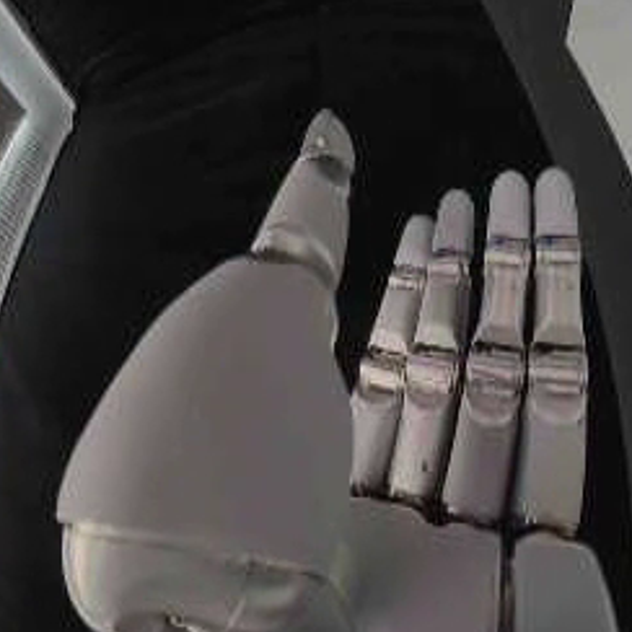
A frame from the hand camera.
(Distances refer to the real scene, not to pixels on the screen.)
Q: how far the spot at (374, 130) from the spot at (262, 89)
Tell me briefly.
A: roughly 387 mm
Q: how far the spot at (50, 16) from the spot at (151, 226)
Tell me briefly.
A: roughly 1032 mm
Q: how far the spot at (53, 42) from the spot at (387, 81)
Tell me briefly.
A: roughly 1448 mm
Q: From this vantage point, how far off is the spot at (50, 16)? Tell me briefly.
A: Looks like 987 mm.
Q: Depth reading at the spot at (374, 130)? Tell me briefly.
A: Roughly 758 mm from the viewpoint.
Q: what depth is the spot at (53, 42) at
Answer in a sentence.
A: I'd estimate 1085 mm.
Q: Could you estimate how far the spot at (387, 81) is from the camera? Tell me briefly.
A: Roughly 796 mm from the viewpoint.
Q: Relative to the camera, is the spot at (262, 89) nearer than the spot at (79, 55)?
A: Yep
